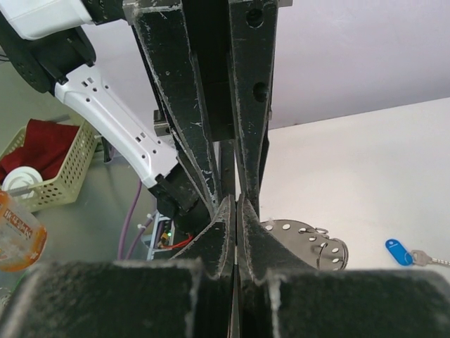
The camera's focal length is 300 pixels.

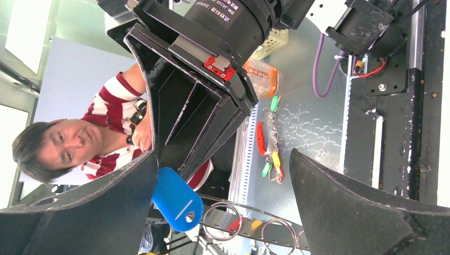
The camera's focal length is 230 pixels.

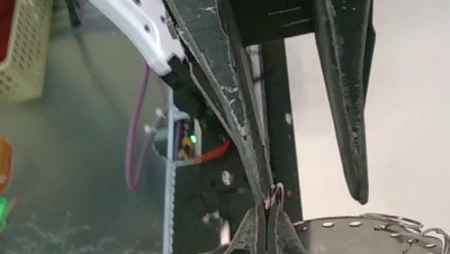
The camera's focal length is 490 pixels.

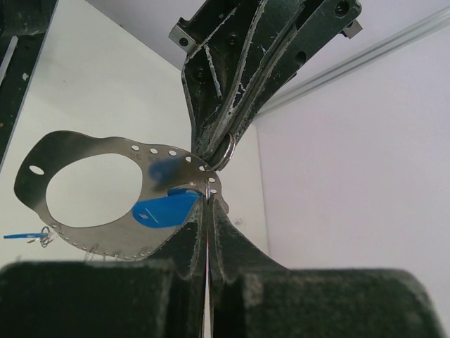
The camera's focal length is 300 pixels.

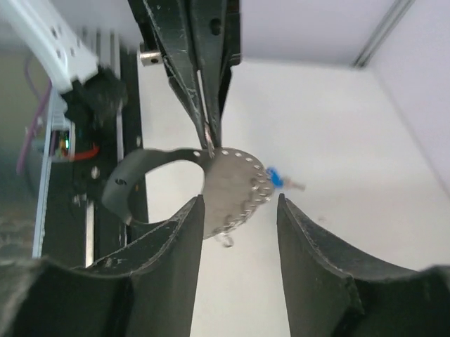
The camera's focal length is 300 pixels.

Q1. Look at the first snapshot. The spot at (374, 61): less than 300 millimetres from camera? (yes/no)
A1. No.

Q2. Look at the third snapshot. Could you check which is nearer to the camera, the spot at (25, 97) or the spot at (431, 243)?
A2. The spot at (431, 243).

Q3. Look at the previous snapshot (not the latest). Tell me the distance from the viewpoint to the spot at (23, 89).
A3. 480 millimetres.

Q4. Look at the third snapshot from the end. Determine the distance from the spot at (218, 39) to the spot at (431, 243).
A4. 413 millimetres.

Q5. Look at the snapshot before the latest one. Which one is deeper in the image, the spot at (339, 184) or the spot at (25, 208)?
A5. The spot at (339, 184).

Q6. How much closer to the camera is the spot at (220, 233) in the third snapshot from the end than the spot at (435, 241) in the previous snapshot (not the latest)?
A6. 110 millimetres.

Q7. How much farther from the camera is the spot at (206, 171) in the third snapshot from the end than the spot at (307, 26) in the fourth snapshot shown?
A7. 427 millimetres.

